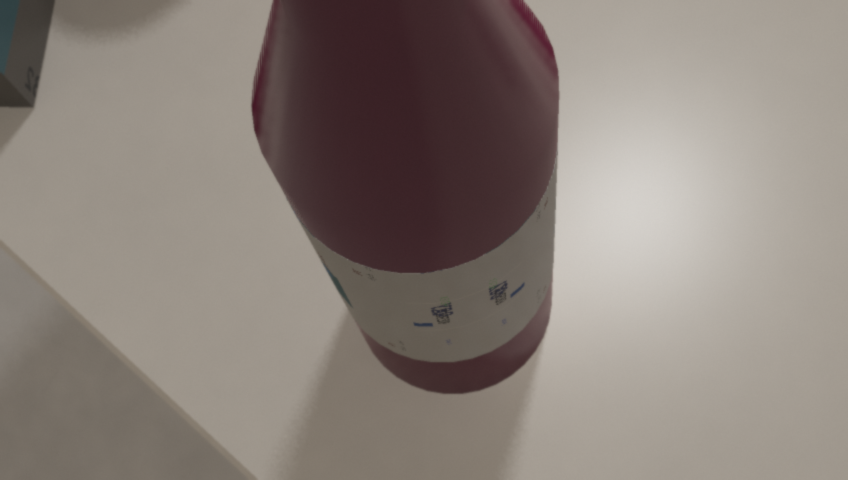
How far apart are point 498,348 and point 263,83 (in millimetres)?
123

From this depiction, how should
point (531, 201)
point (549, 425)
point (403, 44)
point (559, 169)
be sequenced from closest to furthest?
point (403, 44) → point (531, 201) → point (549, 425) → point (559, 169)

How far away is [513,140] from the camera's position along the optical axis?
0.667 ft

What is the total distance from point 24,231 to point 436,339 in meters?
0.164

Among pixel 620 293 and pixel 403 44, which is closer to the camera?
pixel 403 44

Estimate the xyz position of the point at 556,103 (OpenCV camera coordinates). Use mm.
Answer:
(25, -26, 215)

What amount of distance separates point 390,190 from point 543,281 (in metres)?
0.097

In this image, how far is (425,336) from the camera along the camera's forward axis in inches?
10.90

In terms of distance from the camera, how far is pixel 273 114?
8.03 inches

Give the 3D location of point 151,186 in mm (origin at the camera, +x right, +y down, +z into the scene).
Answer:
(-89, -18, 372)

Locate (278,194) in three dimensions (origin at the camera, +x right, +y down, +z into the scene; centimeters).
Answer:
(-4.7, -1.5, 36.6)

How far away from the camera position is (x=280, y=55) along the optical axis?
0.190 m

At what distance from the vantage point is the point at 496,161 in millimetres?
203

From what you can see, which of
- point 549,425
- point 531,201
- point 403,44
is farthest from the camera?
point 549,425

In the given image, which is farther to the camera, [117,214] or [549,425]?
[117,214]

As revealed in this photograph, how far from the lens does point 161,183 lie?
1.220 feet

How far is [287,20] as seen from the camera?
182mm

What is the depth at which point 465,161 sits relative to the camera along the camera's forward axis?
19.9 cm

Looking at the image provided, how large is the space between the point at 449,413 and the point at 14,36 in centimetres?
18.7

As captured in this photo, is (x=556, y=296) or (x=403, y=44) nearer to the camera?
(x=403, y=44)

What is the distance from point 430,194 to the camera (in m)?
0.202

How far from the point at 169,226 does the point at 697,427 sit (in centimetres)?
17.6

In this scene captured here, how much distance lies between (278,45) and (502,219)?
0.188 ft
